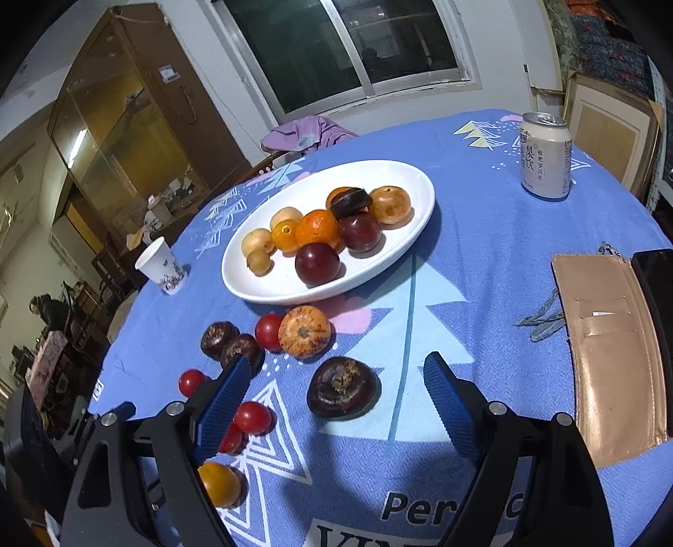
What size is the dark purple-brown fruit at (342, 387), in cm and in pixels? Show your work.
Actual size ≈ 4.6 cm
Edge pixels: (308, 387), (380, 387)
Size in the image = 380 - 308 = 72 px
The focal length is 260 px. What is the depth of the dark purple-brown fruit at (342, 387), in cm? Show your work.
Depth = focal length × actual size / size in the image = 260 × 4.6 / 72 = 16.6 cm
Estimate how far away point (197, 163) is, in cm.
102.8
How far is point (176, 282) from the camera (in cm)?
38.1
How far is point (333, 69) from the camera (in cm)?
103.8
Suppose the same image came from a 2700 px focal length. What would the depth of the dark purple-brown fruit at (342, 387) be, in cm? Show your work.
Depth = focal length × actual size / size in the image = 2700 × 4.6 / 72 = 172.5 cm
